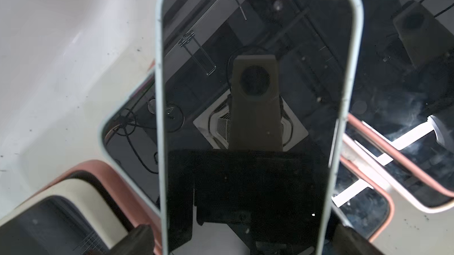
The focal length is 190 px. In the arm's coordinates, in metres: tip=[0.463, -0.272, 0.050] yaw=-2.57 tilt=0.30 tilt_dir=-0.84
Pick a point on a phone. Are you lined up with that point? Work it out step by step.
Phone: at (246, 209)
Where the gripper would land: (244, 237)
Gap right in the image ≈ 0.001 m
Gap up in the image ≈ 0.016 m
Image right, in the arm's axes = (cos(yaw), sin(yaw)) = (cos(-2.57), sin(-2.57)) = (-0.841, -0.541)
Image up, in the arm's axes = (-sin(yaw), cos(yaw)) = (0.541, -0.841)
Move = gap right × image right + gap up × image up = 0.001 × (-0.841, -0.541) + 0.016 × (0.541, -0.841) = (0.008, -0.014) m
Target = tip + move = (0.463, -0.272) + (0.008, -0.014) = (0.471, -0.286) m
Distance to move = √(0.008² + (-0.014)²) = 0.016 m
Lined up (within 0.02 m)? 0.016 < 0.02, so yes
